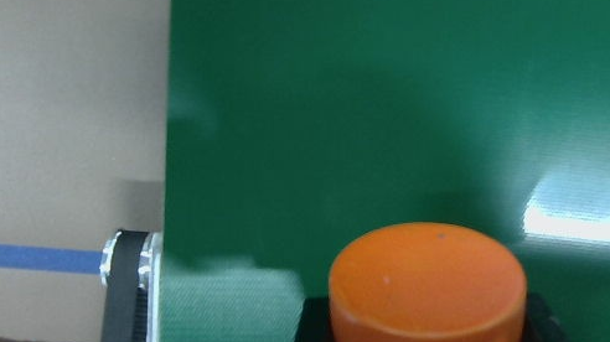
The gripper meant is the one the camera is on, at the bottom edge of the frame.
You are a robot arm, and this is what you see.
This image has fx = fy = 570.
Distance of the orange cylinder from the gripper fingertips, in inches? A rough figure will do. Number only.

1

